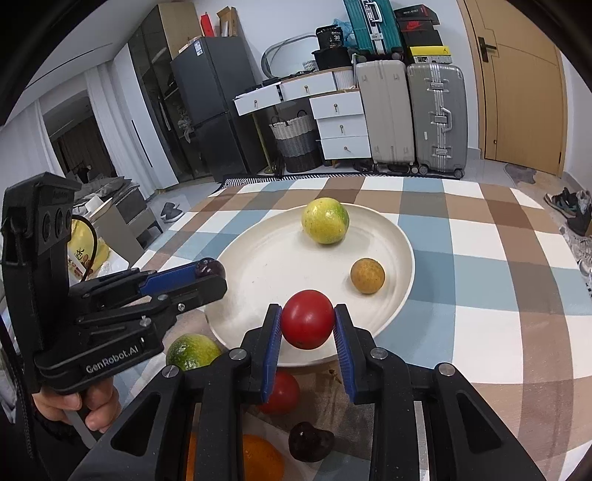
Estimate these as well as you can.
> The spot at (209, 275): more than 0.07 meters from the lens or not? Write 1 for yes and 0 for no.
1
